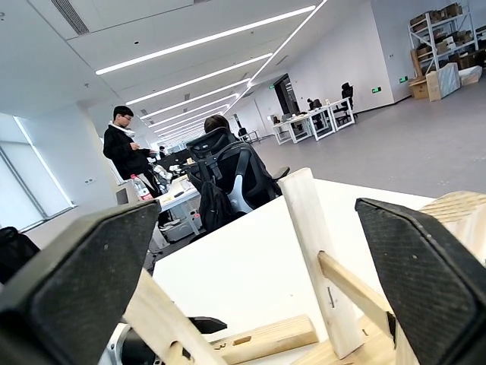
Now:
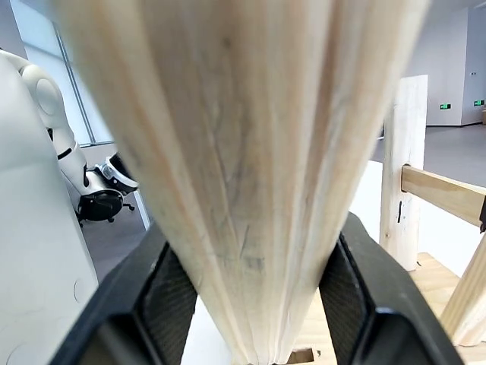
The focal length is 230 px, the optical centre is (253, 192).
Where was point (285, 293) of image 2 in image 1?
out of view
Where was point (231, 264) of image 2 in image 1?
out of view
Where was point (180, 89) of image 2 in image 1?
out of view
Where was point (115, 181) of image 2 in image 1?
hidden
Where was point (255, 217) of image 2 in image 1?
out of view
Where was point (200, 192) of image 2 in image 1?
out of view
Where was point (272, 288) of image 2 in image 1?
out of view
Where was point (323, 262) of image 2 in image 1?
out of view
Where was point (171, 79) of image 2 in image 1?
out of view
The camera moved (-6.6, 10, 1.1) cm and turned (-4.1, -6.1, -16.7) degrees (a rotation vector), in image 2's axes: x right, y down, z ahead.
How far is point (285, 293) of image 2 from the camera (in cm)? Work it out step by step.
In image 1: out of view, so can't triangulate
Depth: about 7.0 cm
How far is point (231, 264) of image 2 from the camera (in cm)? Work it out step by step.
In image 1: out of view, so can't triangulate
Depth: about 6.2 cm
